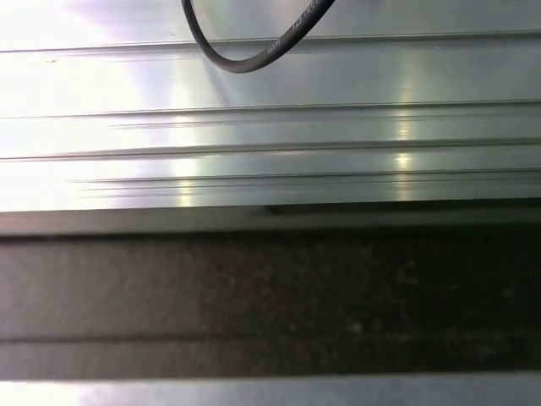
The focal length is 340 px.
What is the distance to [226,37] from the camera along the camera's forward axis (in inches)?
7.73

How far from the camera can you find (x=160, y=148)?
0.203 meters

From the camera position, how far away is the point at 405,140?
0.200 metres

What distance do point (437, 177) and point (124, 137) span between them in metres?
0.193

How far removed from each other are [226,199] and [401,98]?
12.1 centimetres

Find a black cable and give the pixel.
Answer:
(241,65)

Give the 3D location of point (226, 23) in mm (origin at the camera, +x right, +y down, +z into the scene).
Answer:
(-25, -110, 196)

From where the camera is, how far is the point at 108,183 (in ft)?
0.675

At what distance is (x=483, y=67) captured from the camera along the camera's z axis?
0.638 ft

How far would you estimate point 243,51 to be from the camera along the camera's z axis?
196 millimetres

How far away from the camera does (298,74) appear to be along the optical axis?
0.646ft

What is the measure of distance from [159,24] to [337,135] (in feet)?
0.408

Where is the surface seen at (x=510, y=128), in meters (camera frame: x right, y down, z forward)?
(0.145, -0.048, 0.198)

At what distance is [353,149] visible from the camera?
20.3 centimetres

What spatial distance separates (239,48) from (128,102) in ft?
0.241
